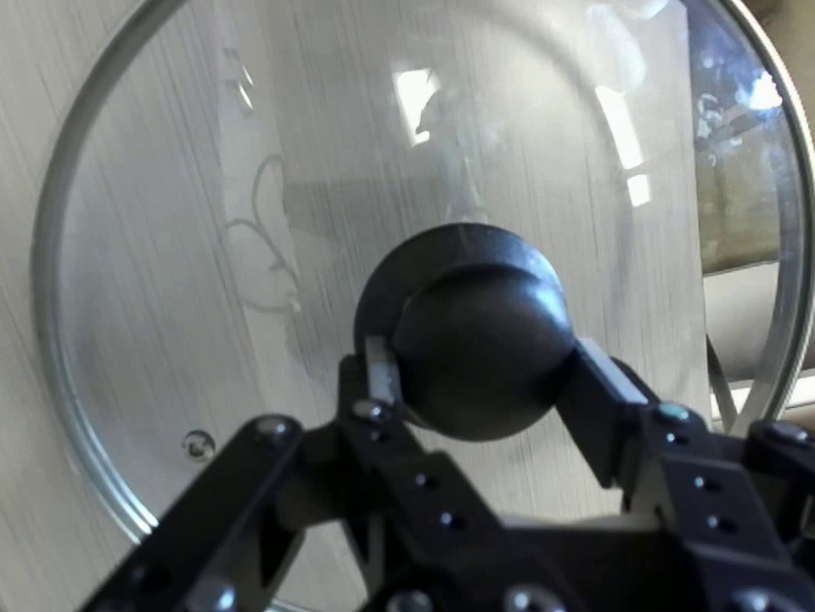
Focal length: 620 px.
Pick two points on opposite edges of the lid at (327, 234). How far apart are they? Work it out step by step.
Real span: about 25.7 cm
Endpoints: (34, 288), (809, 147)
Span in pixels = sqrt((809 - 34)^2 + (288 - 147)^2) = 788 px
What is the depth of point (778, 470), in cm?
11.4
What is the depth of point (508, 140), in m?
0.28
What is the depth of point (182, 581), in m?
0.08
